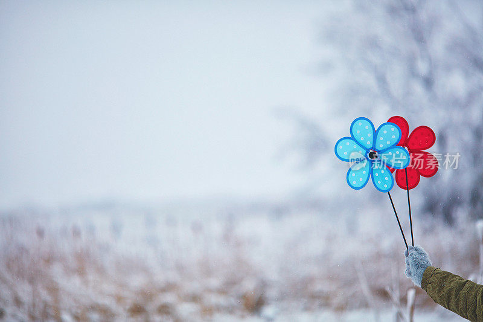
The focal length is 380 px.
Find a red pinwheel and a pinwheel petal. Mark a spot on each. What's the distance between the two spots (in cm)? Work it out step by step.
Red pinwheel: at (416, 153), depth ≈ 99.9 cm
Pinwheel petal: at (363, 132), depth ≈ 97.2 cm
Offset in the image plane ≈ 15.7 cm
Depth offset = 99.9 - 97.2 = 2.7 cm
Total distance = sqrt(offset in the image plane^2 + depth offset^2) = sqrt(15.7^2 + 2.7^2) = 15.9 cm
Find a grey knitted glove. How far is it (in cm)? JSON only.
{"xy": [416, 263], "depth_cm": 87.2}
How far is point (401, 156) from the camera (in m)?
0.92
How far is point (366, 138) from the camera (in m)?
0.97
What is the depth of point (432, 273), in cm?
83.4
